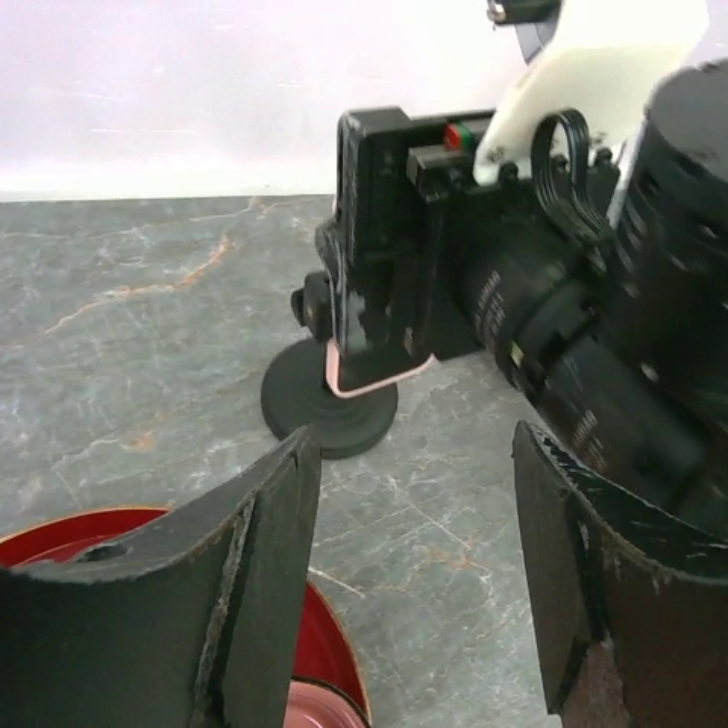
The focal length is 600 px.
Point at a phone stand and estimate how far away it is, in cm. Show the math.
Location: (352, 425)
Edges: (265, 372), (382, 436)
Size in the image = √((382 - 265)² + (436 - 372)²) = 133 px
Physical size ≈ 10.9 cm
Depth = focal length · physical size / size in the image = 600 · 10.9 / 133 = 49.2 cm
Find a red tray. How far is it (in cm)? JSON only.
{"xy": [322, 658], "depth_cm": 38.3}
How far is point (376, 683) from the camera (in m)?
0.390
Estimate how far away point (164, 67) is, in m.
0.515
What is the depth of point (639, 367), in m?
0.138
